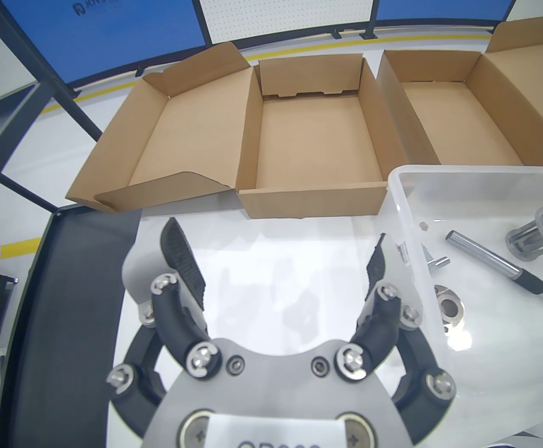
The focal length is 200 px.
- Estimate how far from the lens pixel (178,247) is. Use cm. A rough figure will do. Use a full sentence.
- Seen from the camera, pixel (178,247) lies at a depth of 10 cm.
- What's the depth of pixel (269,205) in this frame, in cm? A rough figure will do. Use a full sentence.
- Along the camera's viewing axis, pixel (269,205) is 27 cm out.
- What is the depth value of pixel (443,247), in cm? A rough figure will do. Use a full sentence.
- The depth of pixel (443,247) is 26 cm.
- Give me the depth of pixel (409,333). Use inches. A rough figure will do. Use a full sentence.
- The camera sees pixel (409,333) at a depth of 3 in.
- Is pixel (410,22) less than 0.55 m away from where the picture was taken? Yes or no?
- no
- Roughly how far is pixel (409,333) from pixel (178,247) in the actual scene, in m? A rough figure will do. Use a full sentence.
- As the crow flies, pixel (409,333) to pixel (178,247) is 0.11 m.
